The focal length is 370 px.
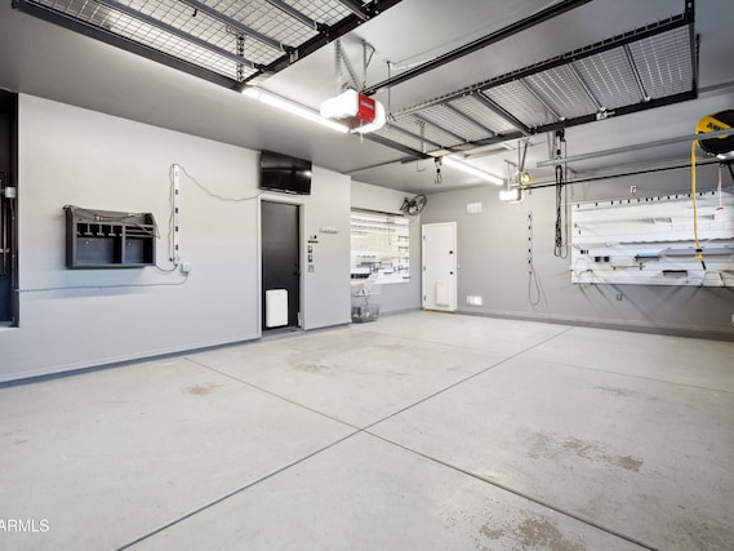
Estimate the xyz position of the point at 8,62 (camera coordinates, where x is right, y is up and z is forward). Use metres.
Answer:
(-2.96, 1.76, 3.06)

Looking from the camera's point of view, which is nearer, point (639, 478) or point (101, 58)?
point (639, 478)

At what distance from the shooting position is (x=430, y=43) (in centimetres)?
288

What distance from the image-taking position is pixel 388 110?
13.0 ft

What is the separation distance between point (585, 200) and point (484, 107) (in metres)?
4.15

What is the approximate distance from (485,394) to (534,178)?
552cm

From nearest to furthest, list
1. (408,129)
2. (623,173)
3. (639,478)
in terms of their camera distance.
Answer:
(639,478), (408,129), (623,173)

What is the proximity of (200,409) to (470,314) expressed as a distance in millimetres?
6508

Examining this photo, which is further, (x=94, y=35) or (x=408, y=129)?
(x=408, y=129)

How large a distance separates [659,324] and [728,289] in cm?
102

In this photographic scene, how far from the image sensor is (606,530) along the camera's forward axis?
5.39 ft

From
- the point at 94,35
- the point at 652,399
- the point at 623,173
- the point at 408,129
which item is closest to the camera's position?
the point at 94,35

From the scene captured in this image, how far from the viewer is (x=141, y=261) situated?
14.6ft

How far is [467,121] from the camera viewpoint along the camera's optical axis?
422 cm

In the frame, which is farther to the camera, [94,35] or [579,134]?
[579,134]

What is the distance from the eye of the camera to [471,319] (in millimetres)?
7750

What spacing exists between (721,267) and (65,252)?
8.79 m

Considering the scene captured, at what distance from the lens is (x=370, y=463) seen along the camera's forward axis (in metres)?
2.20

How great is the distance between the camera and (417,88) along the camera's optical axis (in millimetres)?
3555

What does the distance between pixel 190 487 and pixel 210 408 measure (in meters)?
1.11

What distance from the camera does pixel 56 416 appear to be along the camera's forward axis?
2.89m

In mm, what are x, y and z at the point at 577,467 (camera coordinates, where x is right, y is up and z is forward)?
(1226, -1120, 2144)

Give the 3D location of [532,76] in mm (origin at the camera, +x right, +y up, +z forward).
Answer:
(1438, 1730, 3203)
